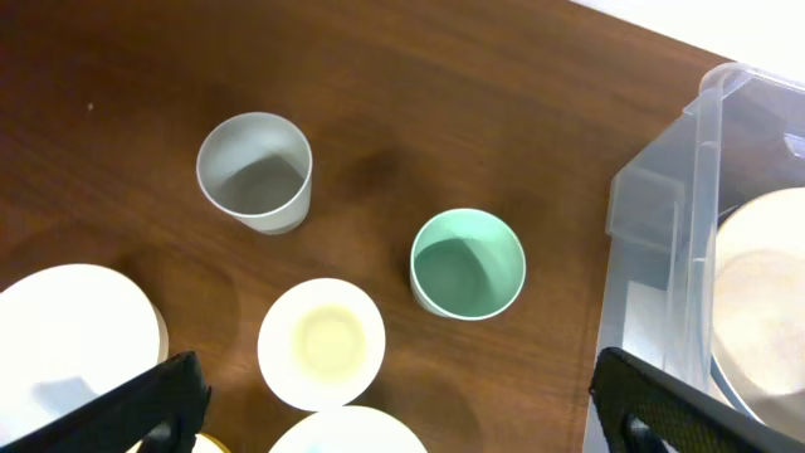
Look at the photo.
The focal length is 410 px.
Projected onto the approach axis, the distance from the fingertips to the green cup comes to 0.23 m.
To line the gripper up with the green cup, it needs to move 0.06 m right.
